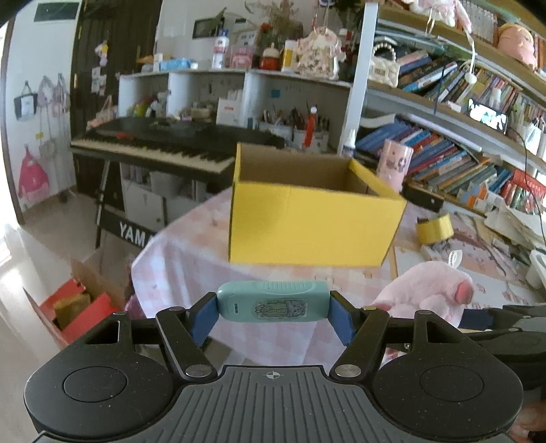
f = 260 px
Q: how far is the point at (x=408, y=157) from the point at (x=481, y=175) in real life
No need to be exact. Reply in plain English.
A: Estimated: 39 cm.
Q: Where along the depth axis is the point at (x=312, y=222), counting from the camera? No need to be exact. Reply in plain English.
A: About 32 cm from the camera.
Q: Find how much deeper the point at (x=82, y=237) is than the point at (x=481, y=175) in this image. No need to be exact. Reply in plain English.
A: Estimated 73 cm.
Q: Depth to the point at (x=90, y=119), please. No need to be exact. Reply in plain English.
A: It's 149 cm away.
